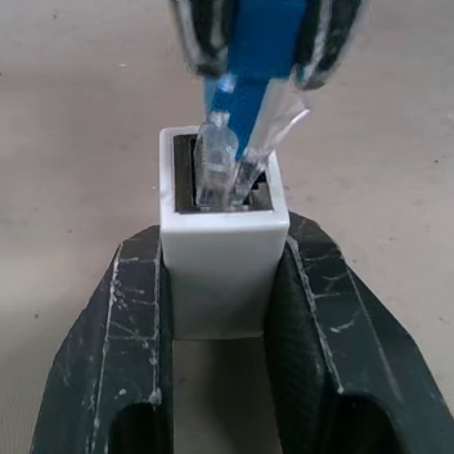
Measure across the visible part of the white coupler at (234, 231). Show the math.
Real size ~ 1.8 cm
Edges: (160, 234), (287, 230)
Apparent size = sqrt((287 - 160)**2 + (234 - 230)**2) = 127 px
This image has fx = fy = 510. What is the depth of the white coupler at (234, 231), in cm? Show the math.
Distance = focal length * real size / apparent size = 510 * 1.8 / 127 = 7.2 cm
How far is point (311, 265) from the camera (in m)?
0.073
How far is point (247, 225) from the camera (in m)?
0.073
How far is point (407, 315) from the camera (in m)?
0.091
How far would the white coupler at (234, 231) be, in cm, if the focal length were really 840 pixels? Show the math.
Distance = focal length * real size / apparent size = 840 * 1.8 / 127 = 11.9 cm
